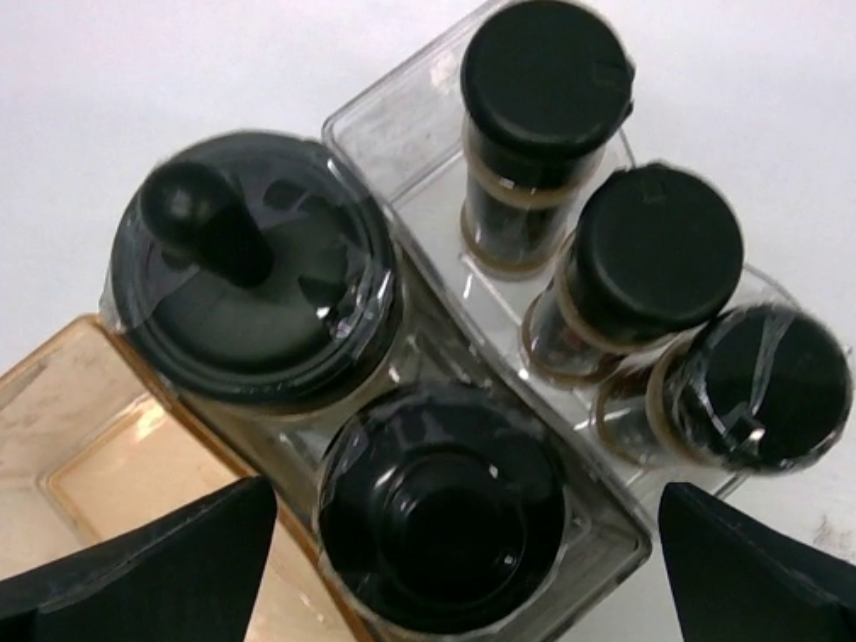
gripper to the rounder black-capped condiment bottle located at (753, 398): go left or go right? right
gripper to the rounder black-capped jar located at (544, 68): go left or go right? right
tcp to the rounder black-capped condiment bottle located at (753, 398) along the approach axis, how far
I need it in cm. Leave out the unit. 1.8
How far to the left or right of where the gripper is pointing is the round black-capped jar located at (442, 496), in cm? Leave out the unit. Count right as positive. -0.4
Still short of the rounder black-capped jar located at (544, 68) after the jaws advance 20 centimeters straight ahead? no
